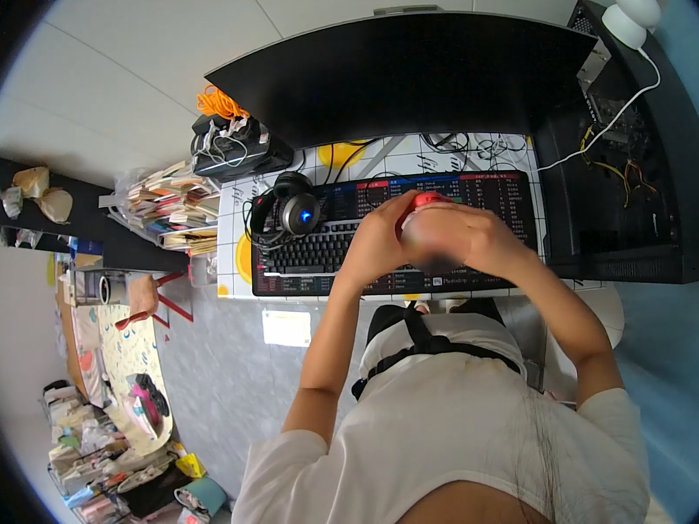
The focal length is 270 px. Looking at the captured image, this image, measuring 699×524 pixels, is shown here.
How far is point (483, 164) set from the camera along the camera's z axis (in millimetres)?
566

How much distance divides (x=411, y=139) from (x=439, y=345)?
1.687ft

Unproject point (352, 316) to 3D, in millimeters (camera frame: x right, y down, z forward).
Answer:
(4, 72, 352)

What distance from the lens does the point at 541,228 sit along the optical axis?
1.669ft

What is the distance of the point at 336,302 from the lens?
339 mm

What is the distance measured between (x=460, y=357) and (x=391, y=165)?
48.9cm

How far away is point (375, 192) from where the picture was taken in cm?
64.8

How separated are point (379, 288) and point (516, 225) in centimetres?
37.0

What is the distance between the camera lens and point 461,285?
1.912 feet

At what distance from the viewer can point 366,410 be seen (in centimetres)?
25.3

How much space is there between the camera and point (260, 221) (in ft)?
2.309

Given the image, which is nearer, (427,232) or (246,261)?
(427,232)

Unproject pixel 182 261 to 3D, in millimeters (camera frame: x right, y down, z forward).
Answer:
(-1310, -1, 1818)

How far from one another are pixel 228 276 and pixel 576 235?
0.934 meters

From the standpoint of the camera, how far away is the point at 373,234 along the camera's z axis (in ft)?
1.028

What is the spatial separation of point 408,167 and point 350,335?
0.452 metres

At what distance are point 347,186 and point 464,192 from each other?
29.1 cm

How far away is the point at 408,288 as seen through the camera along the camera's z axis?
621mm

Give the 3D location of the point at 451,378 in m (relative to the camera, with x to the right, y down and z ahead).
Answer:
(0.115, 0.136, 0.276)
